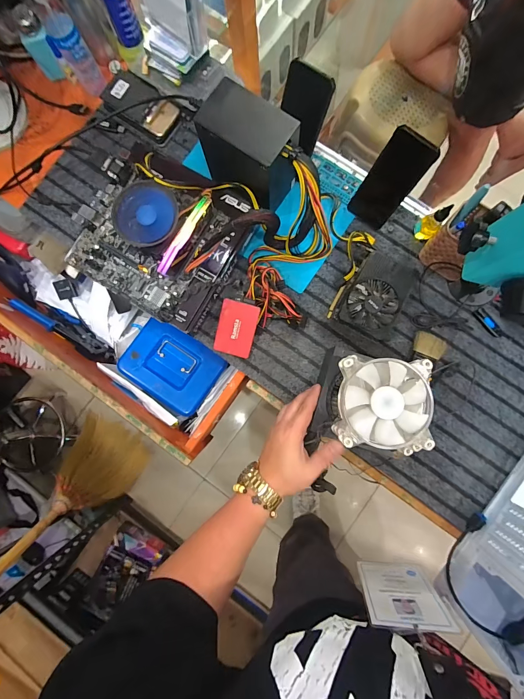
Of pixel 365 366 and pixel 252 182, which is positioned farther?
pixel 252 182

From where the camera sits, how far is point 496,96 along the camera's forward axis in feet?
2.167

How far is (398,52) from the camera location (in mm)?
906

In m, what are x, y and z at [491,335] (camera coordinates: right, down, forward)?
(0.429, -0.027, 0.571)

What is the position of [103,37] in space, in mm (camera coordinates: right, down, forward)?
(-319, -628, 616)

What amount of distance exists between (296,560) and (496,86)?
3.786 ft

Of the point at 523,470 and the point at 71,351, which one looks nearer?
the point at 523,470

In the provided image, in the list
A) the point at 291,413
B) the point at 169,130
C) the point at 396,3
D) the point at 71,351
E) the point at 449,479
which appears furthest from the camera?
the point at 396,3

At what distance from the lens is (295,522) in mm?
1107

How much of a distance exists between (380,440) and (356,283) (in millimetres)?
287

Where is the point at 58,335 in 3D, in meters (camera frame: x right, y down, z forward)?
(-0.474, -0.033, 0.712)

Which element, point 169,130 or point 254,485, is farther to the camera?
point 169,130

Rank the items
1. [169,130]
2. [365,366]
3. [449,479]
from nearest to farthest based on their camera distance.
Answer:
[365,366], [449,479], [169,130]

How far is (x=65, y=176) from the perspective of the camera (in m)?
0.636

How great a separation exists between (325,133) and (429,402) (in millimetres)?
1230

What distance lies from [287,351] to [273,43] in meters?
0.703

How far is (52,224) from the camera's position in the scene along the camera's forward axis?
627mm

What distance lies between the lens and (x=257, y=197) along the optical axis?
0.538 m

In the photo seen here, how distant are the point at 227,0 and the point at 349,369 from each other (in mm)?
619

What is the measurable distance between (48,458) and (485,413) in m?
1.586

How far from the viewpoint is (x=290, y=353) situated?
58.6 cm

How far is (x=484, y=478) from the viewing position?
1.819ft

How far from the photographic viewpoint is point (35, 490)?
1309mm
